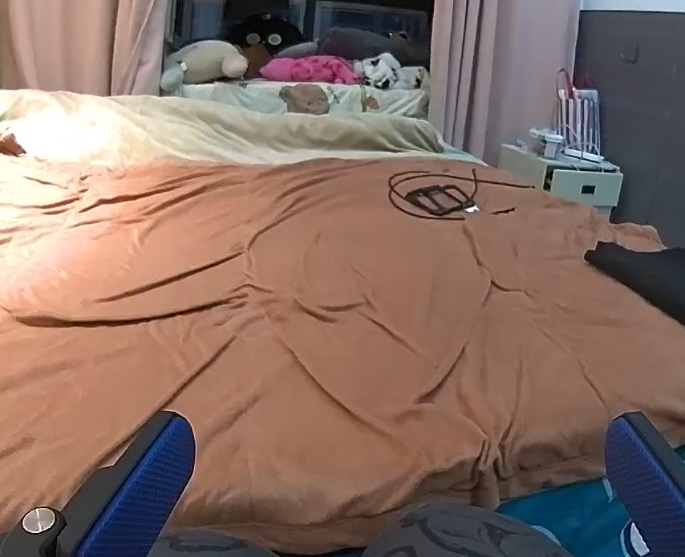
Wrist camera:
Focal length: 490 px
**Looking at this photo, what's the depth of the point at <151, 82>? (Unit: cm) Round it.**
Depth: 162cm.

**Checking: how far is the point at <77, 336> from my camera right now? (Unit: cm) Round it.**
Somewhere near 51cm.

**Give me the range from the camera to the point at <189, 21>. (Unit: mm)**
Estimated at 2212mm.

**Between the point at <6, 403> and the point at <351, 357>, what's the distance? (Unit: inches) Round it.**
Approximately 14in.

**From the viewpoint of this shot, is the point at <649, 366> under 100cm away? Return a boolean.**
true

